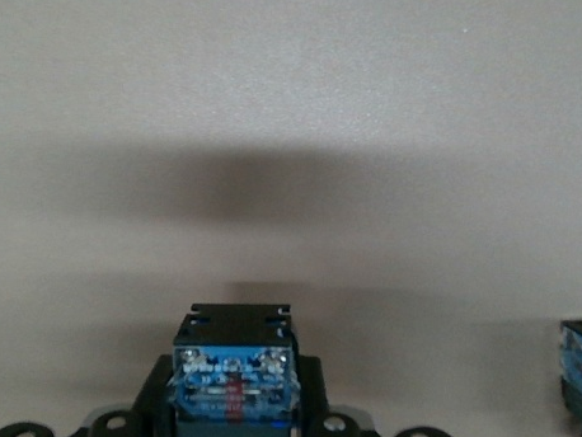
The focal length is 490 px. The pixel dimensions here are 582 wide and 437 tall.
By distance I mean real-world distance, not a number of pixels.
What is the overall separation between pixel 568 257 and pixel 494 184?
4.4 cm

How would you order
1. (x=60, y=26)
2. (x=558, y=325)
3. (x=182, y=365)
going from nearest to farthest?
(x=182, y=365)
(x=60, y=26)
(x=558, y=325)

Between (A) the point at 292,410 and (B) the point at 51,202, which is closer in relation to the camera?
(A) the point at 292,410

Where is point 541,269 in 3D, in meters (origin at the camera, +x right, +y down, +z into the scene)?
(0.102, 0.021, 0.204)

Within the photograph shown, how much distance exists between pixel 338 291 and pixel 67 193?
117mm

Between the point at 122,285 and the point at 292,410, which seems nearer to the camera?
the point at 292,410

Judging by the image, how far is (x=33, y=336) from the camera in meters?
0.204

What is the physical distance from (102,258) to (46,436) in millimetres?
97

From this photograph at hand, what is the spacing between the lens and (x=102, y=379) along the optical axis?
208 millimetres

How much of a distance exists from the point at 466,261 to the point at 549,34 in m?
0.093

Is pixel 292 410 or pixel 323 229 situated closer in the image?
pixel 292 410

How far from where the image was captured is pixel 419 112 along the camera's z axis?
19.2cm

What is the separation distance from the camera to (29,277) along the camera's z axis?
0.655ft

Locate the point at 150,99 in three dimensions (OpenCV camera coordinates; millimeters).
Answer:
(-55, -46, 189)

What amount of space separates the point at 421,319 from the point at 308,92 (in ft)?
0.340

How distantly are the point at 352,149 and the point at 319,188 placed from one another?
20mm

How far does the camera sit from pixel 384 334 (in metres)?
0.207

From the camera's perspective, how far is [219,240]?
7.82 inches

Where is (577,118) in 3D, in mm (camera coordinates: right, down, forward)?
(112, -39, 193)

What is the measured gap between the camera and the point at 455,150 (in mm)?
195

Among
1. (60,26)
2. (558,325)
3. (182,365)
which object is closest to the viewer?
(182,365)

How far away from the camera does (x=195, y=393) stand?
0.443ft

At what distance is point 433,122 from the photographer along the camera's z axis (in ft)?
0.632
